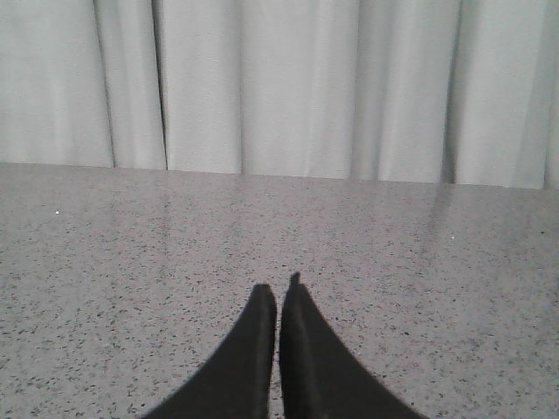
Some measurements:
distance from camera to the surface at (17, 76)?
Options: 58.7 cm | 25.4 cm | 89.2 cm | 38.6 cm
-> 58.7 cm
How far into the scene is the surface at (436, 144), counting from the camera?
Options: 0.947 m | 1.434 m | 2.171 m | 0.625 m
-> 0.625 m
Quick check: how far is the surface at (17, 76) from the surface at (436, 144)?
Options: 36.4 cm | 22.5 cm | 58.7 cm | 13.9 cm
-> 58.7 cm
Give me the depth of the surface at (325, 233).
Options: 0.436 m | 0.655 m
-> 0.436 m
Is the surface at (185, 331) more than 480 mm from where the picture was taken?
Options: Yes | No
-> No
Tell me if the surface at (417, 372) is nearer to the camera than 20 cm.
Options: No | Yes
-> No
